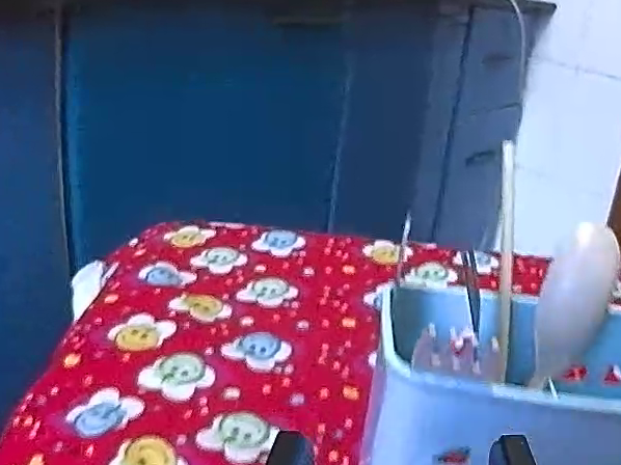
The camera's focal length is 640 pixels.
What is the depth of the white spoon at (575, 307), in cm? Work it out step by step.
Actual span ≈ 2.6 cm
Edges: (539, 296), (606, 317)
Span in the image = √((606 − 539)² + (317 − 296)²) = 70 px
Depth = focal length × actual span / span in the image = 640 × 2.6 / 70 = 23.8 cm
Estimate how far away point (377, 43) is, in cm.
94.7
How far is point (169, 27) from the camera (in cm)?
60.9
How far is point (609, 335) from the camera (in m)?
0.258
